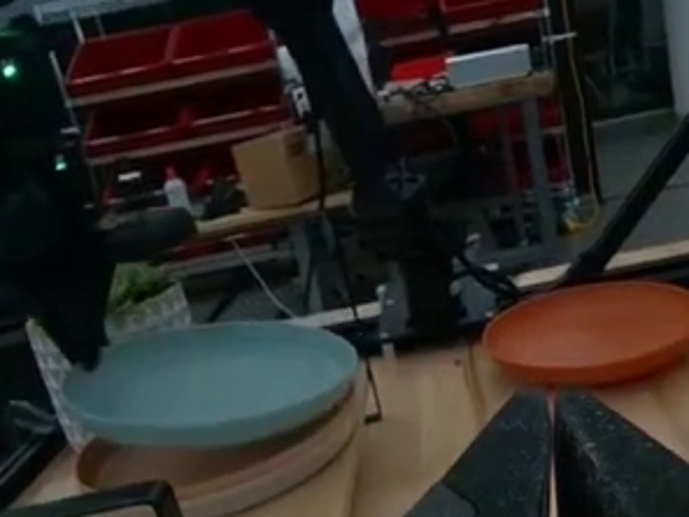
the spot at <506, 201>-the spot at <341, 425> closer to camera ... spot at <341, 425>
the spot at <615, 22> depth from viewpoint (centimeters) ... 433.6
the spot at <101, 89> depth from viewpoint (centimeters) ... 378.1
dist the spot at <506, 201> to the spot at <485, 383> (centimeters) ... 285.4
